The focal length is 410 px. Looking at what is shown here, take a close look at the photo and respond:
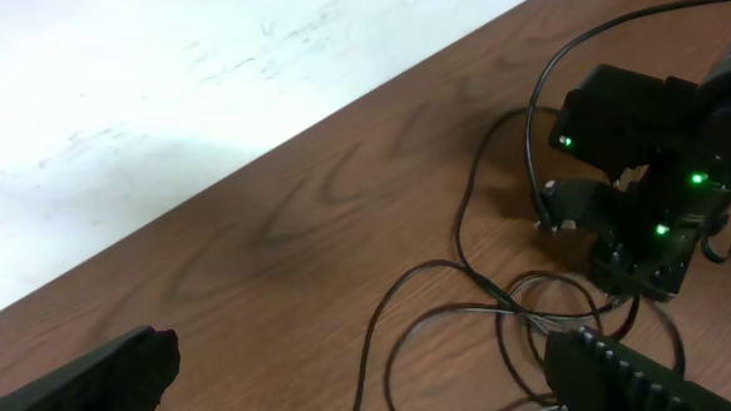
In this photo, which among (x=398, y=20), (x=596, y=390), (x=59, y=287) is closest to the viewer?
(x=596, y=390)

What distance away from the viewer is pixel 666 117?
0.257 meters

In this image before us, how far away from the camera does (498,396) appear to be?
37.8cm

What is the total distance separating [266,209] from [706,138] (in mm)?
410

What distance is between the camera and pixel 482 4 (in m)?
0.609

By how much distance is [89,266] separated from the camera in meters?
0.462

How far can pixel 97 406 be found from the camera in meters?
0.069

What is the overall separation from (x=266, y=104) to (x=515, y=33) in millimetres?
412

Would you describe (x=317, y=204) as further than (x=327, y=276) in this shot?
Yes

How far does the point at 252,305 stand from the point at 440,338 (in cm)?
19.8

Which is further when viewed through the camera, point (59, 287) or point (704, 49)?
point (704, 49)

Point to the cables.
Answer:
(512,310)

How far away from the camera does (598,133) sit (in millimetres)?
284

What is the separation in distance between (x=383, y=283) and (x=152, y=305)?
250 mm

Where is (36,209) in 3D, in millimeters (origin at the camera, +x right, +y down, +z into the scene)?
(-316, 4, 386)

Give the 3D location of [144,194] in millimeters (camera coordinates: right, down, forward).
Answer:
(-249, -12, 457)

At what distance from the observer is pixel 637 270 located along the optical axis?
1.087 feet

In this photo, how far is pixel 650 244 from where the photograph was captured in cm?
31.4
